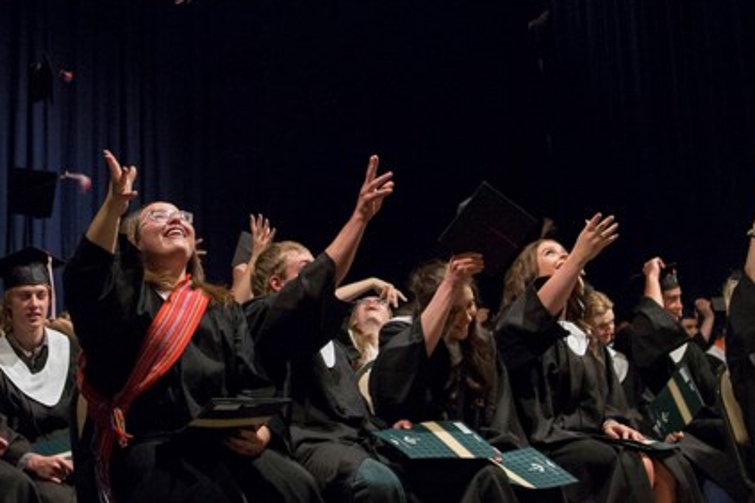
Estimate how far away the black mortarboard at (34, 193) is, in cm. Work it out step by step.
Endpoints: (7, 193), (58, 193)
Physical span ~ 26.8 cm
Apparent span = 58 - 7 = 51 px
Focal length ~ 1220 px
Depth = focal length * physical span / apparent span = 1220 * 26.8 / 51 = 641.1 cm
